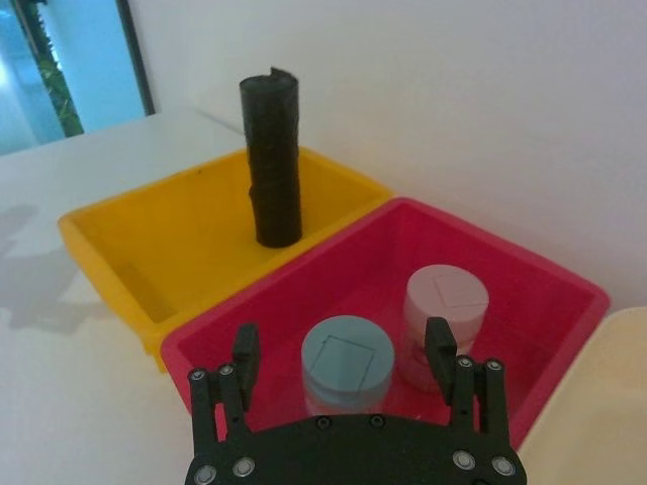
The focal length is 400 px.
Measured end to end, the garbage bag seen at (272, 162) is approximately 159 mm.
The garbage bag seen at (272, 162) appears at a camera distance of 327 mm.
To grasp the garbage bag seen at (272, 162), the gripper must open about 41 mm.
